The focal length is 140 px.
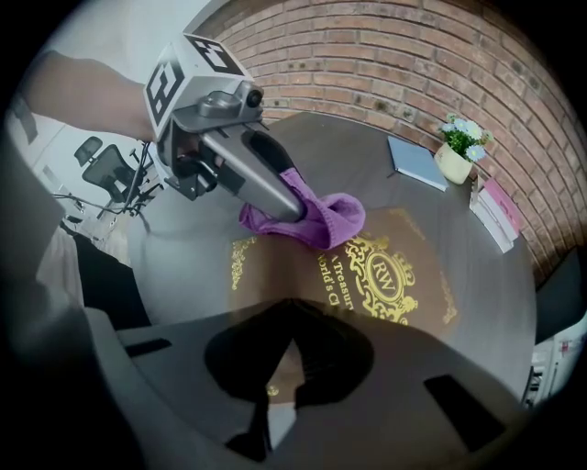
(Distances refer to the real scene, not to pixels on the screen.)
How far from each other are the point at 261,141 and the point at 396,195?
9.87 inches

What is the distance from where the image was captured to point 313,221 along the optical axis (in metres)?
0.119

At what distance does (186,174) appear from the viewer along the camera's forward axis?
105 millimetres

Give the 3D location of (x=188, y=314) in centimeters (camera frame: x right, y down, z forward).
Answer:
(-13.4, 10.6, 14.1)

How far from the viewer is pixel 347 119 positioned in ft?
1.470

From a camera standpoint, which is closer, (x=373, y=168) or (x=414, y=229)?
(x=414, y=229)

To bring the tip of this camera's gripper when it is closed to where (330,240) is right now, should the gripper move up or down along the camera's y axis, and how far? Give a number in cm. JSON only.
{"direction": "up", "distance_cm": 4.7}

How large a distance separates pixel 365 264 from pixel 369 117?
1.925ft

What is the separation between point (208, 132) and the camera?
0.254ft

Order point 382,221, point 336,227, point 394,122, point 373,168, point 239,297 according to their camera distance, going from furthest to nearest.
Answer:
point 394,122 → point 373,168 → point 382,221 → point 239,297 → point 336,227

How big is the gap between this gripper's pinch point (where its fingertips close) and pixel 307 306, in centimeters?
2.1

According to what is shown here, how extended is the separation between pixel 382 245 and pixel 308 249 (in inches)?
3.00

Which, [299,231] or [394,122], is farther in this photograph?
[394,122]

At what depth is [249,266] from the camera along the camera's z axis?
0.410 feet

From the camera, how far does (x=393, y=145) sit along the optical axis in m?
0.314

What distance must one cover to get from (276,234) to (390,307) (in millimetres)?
127

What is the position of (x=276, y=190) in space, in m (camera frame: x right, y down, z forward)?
(-0.011, -0.032, 0.101)

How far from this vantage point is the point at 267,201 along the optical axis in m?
0.106

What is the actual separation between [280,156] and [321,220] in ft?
0.270

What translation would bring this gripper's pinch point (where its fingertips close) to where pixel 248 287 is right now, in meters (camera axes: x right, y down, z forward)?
(-0.031, -0.005, 0.008)

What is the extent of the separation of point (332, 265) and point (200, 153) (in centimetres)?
15.2

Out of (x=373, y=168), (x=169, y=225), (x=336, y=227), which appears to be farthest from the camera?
(x=373, y=168)

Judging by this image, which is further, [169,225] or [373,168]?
[373,168]

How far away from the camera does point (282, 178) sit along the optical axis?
11.0cm

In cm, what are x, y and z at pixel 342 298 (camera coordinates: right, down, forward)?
(4.2, 5.5, 10.5)

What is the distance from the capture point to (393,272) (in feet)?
0.366

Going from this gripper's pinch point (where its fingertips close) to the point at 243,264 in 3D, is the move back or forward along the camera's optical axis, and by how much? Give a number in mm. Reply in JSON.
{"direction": "forward", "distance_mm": 20}
